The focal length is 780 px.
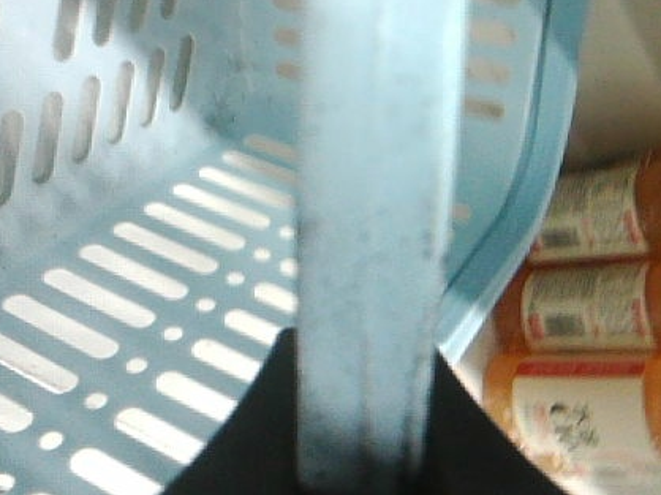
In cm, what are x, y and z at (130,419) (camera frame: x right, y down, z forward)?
(-6.2, 5.3, 25.1)

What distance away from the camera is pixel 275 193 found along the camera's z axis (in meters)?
0.36

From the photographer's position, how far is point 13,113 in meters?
0.27

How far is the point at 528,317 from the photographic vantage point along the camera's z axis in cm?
51.8

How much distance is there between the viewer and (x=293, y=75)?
37.2 cm

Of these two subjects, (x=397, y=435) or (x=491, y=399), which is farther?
(x=491, y=399)

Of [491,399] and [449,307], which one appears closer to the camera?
[449,307]

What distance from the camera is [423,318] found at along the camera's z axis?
0.08 metres

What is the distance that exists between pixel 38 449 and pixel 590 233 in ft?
1.23

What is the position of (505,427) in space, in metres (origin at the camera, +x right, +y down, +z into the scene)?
(0.108, 0.111, 0.495)

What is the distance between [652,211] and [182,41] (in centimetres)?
31.4

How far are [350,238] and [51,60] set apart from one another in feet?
0.78

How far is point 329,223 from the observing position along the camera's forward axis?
2.95 inches

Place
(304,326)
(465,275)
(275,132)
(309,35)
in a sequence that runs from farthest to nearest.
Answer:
(275,132) > (465,275) > (304,326) > (309,35)

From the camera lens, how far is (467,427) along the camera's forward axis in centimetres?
8.8

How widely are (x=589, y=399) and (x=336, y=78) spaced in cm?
43.4

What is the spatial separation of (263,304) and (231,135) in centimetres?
11.7

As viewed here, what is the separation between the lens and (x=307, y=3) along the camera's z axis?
67mm

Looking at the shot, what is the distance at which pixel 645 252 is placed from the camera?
492mm

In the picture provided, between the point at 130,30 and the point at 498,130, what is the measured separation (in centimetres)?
15.5

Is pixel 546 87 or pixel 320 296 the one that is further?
pixel 546 87

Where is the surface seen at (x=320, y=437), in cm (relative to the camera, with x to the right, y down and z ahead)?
(-0.1, 2.1, 8.7)

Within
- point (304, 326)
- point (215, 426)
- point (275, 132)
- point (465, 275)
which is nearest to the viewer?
point (304, 326)
